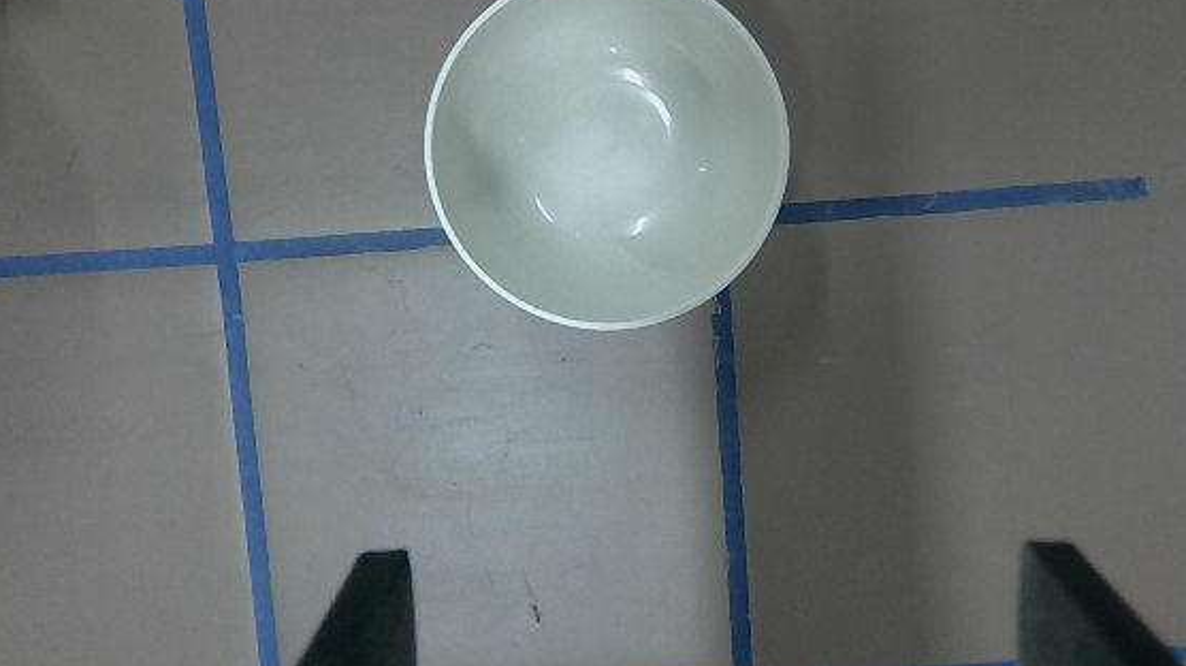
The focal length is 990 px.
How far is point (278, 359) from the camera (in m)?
0.49
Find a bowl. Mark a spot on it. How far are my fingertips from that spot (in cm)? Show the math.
Where the fingertips would meet: at (709, 566), depth ≈ 16.0 cm
Bowl: at (606, 133), depth ≈ 47.6 cm
Ahead = object depth - fingertip depth = 47.6 - 16.0 = 31.6 cm
Right of the fingertips ≈ -2.5 cm
Down from the fingertips ≈ -9.5 cm
Distance = √(ahead² + right² + down²) = √(31.6² + (-2.5)² + (-9.5)²) = 33.1 cm
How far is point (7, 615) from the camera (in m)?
0.51
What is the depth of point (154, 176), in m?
0.48
